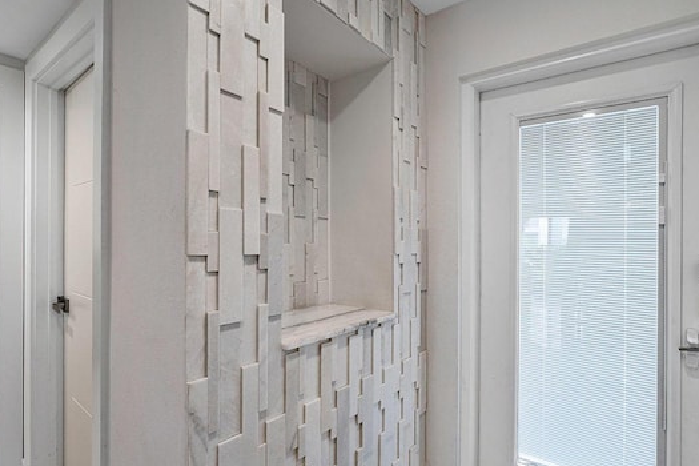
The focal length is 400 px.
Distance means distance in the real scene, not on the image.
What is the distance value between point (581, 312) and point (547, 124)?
0.83 m

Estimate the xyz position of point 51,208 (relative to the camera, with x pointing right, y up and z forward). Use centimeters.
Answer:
(-142, 12, 197)

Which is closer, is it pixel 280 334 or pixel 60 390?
pixel 280 334

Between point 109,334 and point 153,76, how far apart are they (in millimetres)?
812

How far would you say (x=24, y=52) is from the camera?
6.35ft

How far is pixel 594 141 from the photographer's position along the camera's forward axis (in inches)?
63.5

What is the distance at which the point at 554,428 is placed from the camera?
1700 mm

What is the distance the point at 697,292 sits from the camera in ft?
4.58

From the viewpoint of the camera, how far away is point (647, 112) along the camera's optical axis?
4.92 ft

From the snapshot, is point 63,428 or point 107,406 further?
point 63,428

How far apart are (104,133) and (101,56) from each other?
0.80 ft

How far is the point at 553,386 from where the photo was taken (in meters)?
1.70

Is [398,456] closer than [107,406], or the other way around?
[107,406]

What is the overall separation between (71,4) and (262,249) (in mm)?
1239

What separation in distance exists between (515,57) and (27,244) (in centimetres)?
242

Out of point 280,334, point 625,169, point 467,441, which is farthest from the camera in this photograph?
point 467,441

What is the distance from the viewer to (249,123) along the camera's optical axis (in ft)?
3.67

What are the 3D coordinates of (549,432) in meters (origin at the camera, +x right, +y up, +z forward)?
(0.89, -0.89, 1.71)

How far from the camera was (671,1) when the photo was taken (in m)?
1.36

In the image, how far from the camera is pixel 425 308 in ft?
6.37

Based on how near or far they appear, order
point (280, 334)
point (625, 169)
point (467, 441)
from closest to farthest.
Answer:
point (280, 334) → point (625, 169) → point (467, 441)

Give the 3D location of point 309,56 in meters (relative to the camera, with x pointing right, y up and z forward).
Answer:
(-0.17, 0.76, 1.74)

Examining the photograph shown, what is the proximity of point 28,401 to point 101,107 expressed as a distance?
1.56 meters
